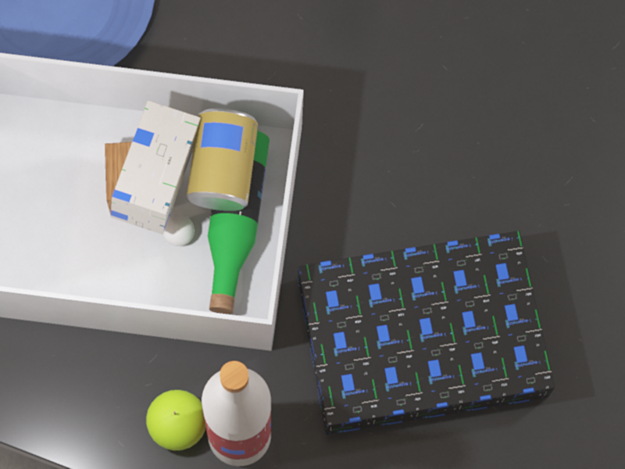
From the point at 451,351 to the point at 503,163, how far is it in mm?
281

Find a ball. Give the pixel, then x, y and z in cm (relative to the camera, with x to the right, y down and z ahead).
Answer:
(179, 230), at (-16.5, -0.5, 203.7)

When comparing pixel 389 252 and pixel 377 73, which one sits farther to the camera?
pixel 377 73

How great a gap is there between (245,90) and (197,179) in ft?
0.449

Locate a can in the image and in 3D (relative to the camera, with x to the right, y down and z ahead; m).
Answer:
[223,159], at (-0.107, -0.089, 1.965)

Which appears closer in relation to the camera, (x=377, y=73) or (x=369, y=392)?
(x=369, y=392)

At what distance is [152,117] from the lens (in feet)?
6.487

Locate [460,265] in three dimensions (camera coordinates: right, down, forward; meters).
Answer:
(0.181, 0.038, 2.018)

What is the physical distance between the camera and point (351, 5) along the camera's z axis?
7.178ft

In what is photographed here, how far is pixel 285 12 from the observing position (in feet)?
7.160

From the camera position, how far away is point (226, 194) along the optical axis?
1.958 meters

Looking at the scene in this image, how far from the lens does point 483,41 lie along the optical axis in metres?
2.175

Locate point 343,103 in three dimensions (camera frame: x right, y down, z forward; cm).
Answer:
(4.0, -17.0, 214.2)

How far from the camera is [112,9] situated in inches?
85.56

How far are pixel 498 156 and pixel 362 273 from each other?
0.846 feet

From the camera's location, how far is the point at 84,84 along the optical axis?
2069 millimetres

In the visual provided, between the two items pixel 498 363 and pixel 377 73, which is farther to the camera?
pixel 377 73

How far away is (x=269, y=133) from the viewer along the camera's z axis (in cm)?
212.3

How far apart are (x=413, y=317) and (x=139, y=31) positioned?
20.70 inches
